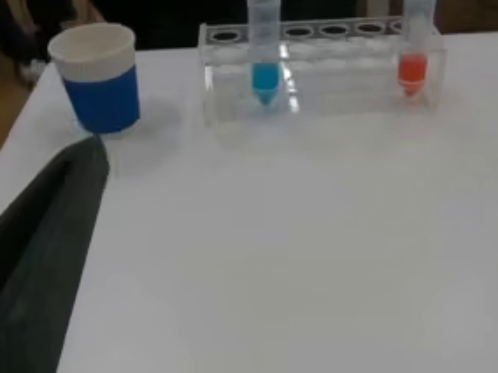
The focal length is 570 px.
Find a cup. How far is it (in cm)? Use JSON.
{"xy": [92, 48], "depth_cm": 52.6}
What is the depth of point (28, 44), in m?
2.055
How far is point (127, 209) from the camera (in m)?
0.469
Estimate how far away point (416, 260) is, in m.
0.421
